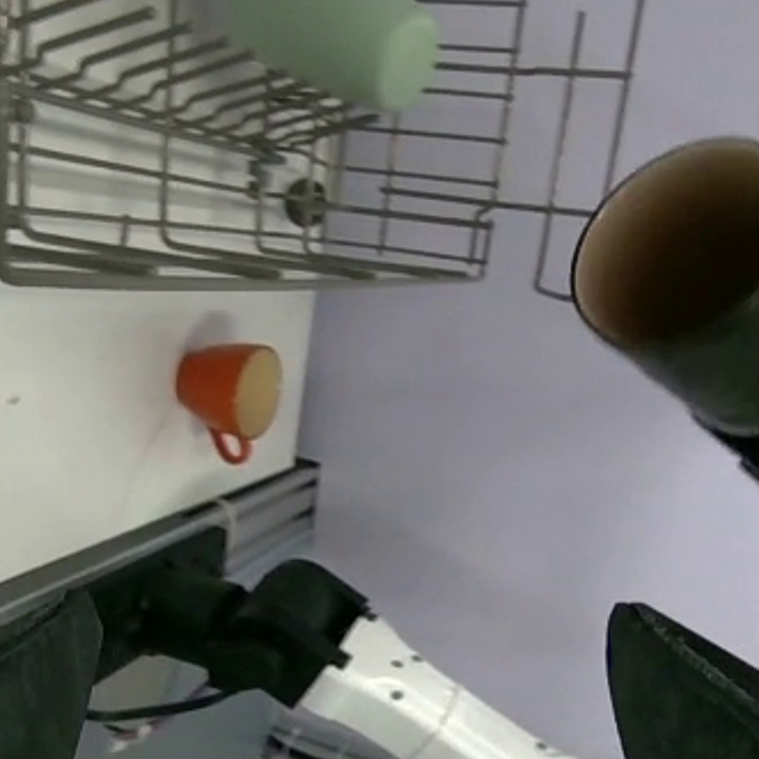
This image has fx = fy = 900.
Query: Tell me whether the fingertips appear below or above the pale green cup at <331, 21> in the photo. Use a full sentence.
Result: The fingertips appear below the pale green cup at <331, 21> in the photo.
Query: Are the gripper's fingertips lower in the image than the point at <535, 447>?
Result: Yes.
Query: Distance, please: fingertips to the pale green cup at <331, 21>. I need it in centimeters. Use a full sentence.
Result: Right now, the pale green cup at <331, 21> is 41.7 cm from the gripper tips.
